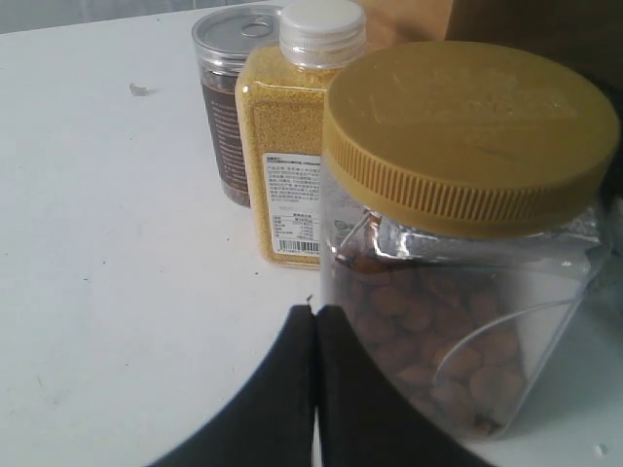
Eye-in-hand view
tcp to the jar seen at (468,151) along the approach axis, how far Answer: 3.0 cm
For alignment with the jar seen at (468,151), how should the TCP move across and up or down in its own frame? Answer: 4.2 cm right, 4.1 cm up
